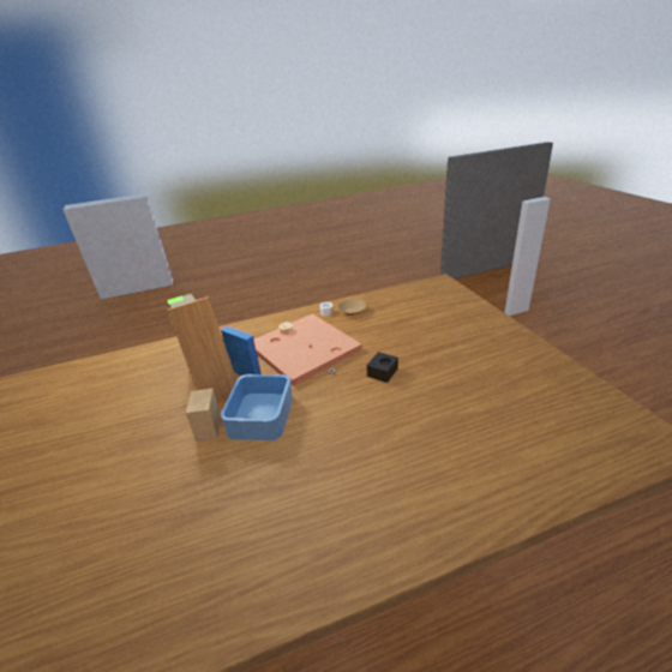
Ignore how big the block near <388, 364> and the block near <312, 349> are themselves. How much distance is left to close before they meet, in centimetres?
6.8
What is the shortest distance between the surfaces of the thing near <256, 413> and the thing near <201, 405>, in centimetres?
1.7
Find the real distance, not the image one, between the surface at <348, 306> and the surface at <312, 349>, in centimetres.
25.4
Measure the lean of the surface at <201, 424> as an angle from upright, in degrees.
0
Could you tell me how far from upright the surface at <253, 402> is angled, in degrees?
90
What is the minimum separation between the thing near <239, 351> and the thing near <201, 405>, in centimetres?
12.5
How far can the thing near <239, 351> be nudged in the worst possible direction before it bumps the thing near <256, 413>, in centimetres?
3.7
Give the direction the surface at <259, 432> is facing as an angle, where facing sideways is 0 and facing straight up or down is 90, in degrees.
0
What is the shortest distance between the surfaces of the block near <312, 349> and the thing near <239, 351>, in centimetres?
3.7
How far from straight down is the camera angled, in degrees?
58
